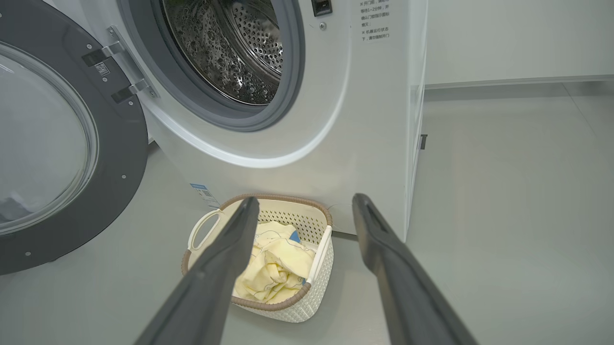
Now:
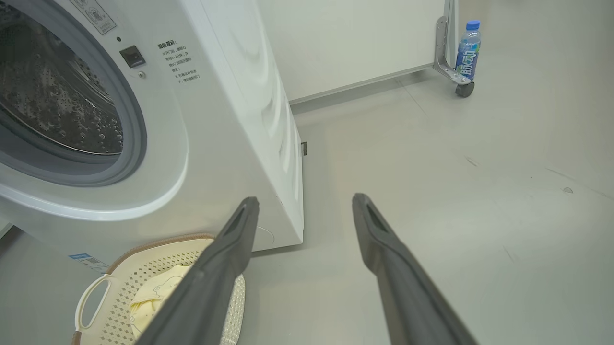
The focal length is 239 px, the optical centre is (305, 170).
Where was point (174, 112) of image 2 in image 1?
[338, 73]
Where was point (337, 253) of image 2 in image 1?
[442, 268]
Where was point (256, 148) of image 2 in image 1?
[409, 131]
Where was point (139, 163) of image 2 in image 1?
[280, 118]
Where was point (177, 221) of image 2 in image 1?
[291, 182]
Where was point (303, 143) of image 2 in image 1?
[423, 135]
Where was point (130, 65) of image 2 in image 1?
[315, 13]
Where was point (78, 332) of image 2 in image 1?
[189, 251]
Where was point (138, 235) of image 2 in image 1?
[252, 183]
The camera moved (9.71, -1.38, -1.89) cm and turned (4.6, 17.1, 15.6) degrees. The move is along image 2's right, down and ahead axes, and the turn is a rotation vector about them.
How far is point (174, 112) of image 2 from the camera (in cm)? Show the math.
Same point in image 1: (338, 73)
Lens distortion: small
With the camera's turn undone = (338, 73) rotated by (-4.6, -17.1, -15.6) degrees = (242, 97)
Disparity in x = 242 - 174 = 68 px
Pixels from centre = 242 - 305 = -63 px
Depth = (focal length · move right - pixels from centre · move ahead) / disparity = (239 · 9.71 - (-63) · (-1.89)) / 68 = (2320.69 - 119.07) / 68 = 2201.62 / 68 = 32.4 cm
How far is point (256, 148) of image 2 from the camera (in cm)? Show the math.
Same point in image 1: (409, 131)
Lens distortion: small
With the camera's turn undone = (409, 131) rotated by (-4.6, -17.1, -15.6) degrees = (322, 137)
Disparity in x = 322 - 256 = 66 px
Pixels from centre = 322 - 305 = 17 px
Depth = (focal length · move right - pixels from centre · move ahead) / disparity = (239 · 9.71 - 17 · (-1.89)) / 66 = (2320.69 - (-32.13)) / 66 = 2352.82 / 66 = 35.6 cm
